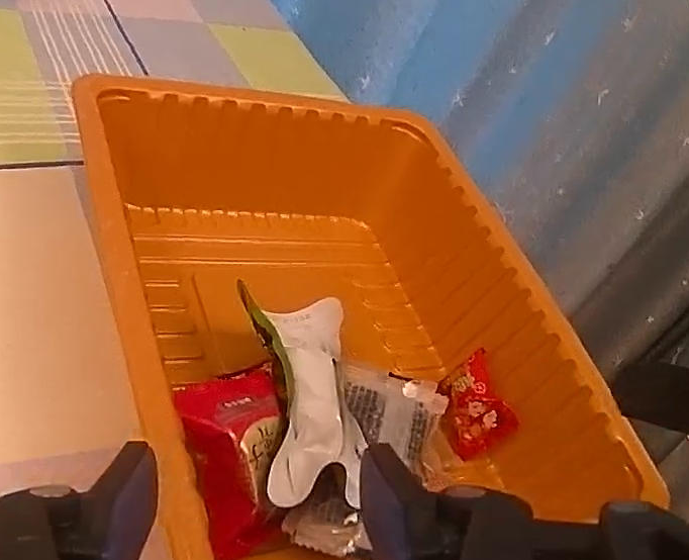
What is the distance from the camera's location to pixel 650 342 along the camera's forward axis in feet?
4.469

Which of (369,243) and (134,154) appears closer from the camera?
(134,154)

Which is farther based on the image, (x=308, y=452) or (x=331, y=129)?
(x=331, y=129)

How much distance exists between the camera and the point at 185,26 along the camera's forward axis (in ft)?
1.817

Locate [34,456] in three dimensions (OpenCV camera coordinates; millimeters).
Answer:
(-120, 70, 273)

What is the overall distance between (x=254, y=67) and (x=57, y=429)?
34.8cm

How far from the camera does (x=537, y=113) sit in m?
1.091

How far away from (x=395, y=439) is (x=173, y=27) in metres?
0.383

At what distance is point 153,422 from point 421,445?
0.127 m

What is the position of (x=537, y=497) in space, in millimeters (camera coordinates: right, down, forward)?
(95, 104, 346)

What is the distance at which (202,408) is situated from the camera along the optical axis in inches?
10.77

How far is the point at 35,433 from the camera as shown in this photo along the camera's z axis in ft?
0.918

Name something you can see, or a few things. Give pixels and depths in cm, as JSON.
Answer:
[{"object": "white pouch", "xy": [313, 403], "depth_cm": 29.3}, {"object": "orange plastic tray", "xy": [118, 204], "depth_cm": 29.3}, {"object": "small red candy", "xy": [476, 408], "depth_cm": 35.7}, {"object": "red packet", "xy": [227, 445], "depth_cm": 26.8}, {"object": "silver bar", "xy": [395, 412], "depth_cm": 31.5}]

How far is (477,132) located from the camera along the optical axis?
3.646 ft

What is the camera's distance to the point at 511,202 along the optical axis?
47.22 inches

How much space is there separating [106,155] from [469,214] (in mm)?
197

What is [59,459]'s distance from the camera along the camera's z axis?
27.7 centimetres

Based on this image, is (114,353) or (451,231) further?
(451,231)
